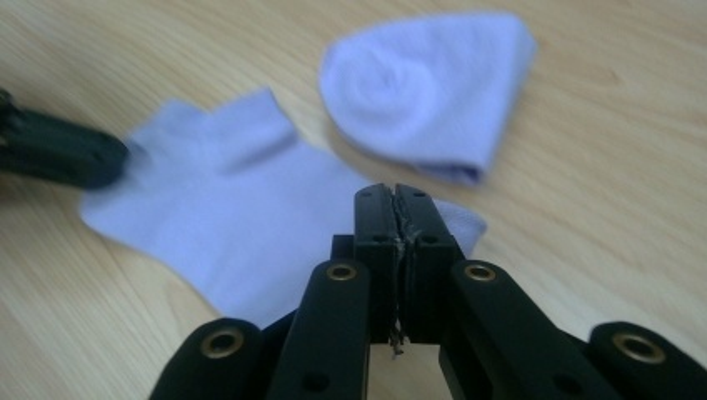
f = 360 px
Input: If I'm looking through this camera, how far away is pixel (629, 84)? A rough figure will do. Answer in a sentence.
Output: Measured from the camera, pixel (629, 84) is 0.19 m away.
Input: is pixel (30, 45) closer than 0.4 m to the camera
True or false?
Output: true
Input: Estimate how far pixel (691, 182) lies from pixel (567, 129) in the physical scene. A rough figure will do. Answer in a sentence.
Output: The distance from pixel (567, 129) to pixel (691, 182) is 0.06 m.
